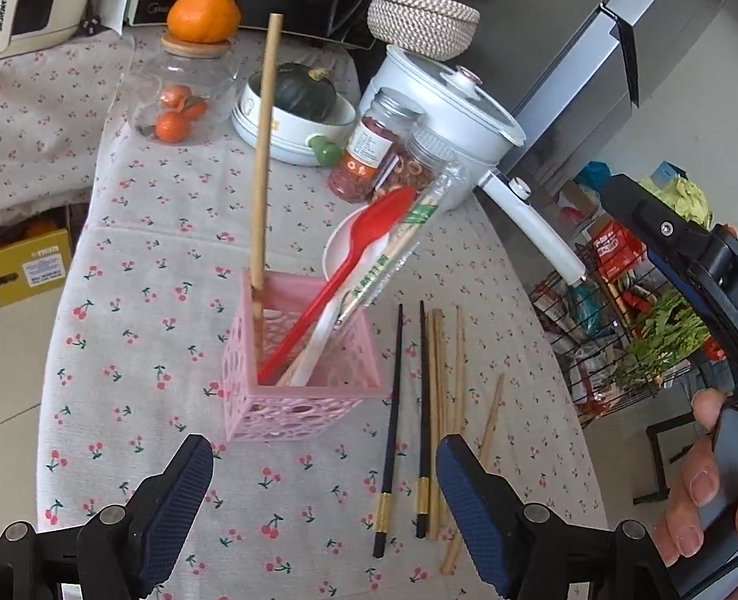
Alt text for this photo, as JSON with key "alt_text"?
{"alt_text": "A gripper's view of a table with a cherry-print cloth, holding utensils in a pink holder, loose chopsticks, jars and a white pot."}
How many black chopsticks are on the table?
Two black chopsticks.
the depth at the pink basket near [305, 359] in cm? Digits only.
22.0
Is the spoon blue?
No, the spoon is red.
